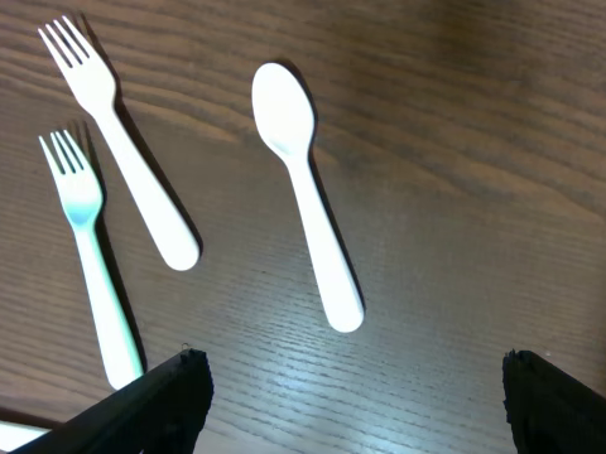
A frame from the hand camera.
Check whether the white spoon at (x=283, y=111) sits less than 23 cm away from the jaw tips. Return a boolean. True
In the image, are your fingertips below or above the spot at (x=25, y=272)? Below
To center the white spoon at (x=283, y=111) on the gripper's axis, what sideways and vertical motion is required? Left 3.9 cm, up 2.9 cm
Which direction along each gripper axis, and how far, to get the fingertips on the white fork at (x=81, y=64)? Left 16.1 cm, up 5.3 cm, forward 18.9 cm
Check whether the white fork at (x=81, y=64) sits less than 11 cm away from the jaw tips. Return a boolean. False
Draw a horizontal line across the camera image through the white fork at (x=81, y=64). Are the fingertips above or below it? Below
